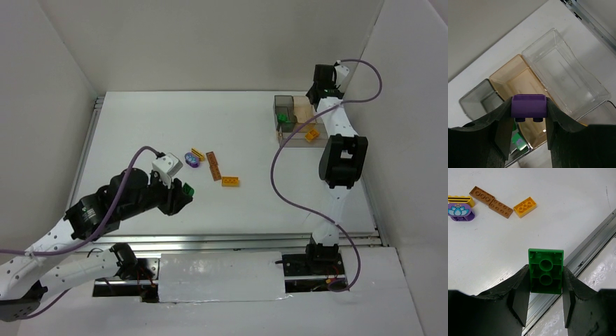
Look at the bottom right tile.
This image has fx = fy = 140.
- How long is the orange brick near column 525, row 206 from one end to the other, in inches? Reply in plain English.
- In the real world, the longest dimension of the orange brick near column 525, row 206 is about 2.7 inches.
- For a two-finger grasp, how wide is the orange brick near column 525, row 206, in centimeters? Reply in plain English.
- Side to side, the width of the orange brick near column 525, row 206 is about 3.6 centimeters.
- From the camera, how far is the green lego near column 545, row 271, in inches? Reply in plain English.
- Looking through the camera, the green lego near column 545, row 271 is about 5.1 inches away.
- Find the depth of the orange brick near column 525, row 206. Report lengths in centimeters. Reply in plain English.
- The orange brick near column 525, row 206 sits 41.3 centimeters from the camera.
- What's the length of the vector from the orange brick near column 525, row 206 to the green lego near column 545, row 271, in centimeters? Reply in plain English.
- The vector from the orange brick near column 525, row 206 to the green lego near column 545, row 271 has a length of 33.4 centimeters.
